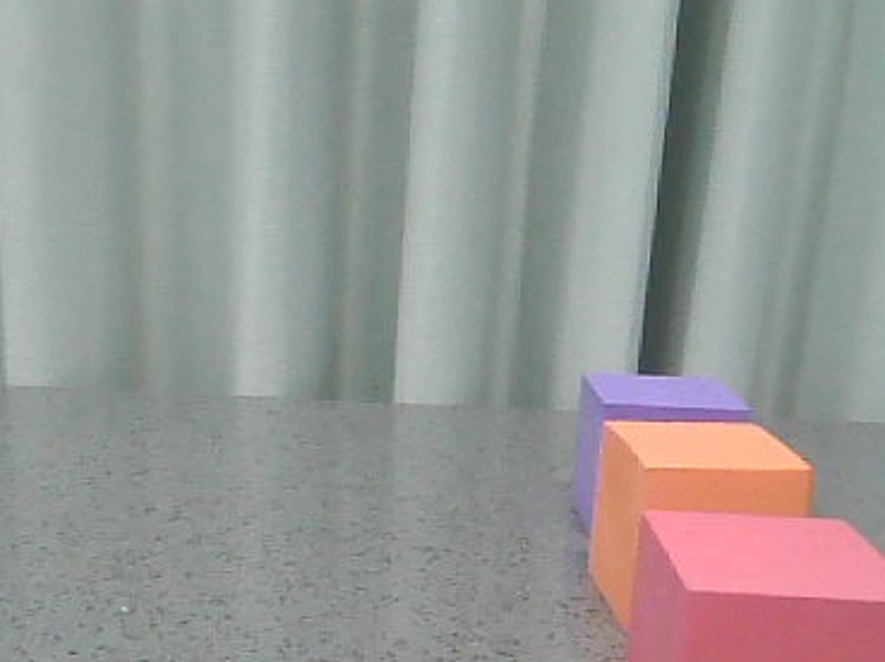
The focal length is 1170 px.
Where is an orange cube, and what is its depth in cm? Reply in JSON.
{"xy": [730, 466], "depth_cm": 38.9}
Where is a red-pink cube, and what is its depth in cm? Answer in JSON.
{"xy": [778, 627], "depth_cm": 29.1}
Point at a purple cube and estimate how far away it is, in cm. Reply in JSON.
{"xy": [612, 394], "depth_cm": 49.2}
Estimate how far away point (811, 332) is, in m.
0.749
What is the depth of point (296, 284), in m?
0.697
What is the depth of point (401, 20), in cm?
66.5
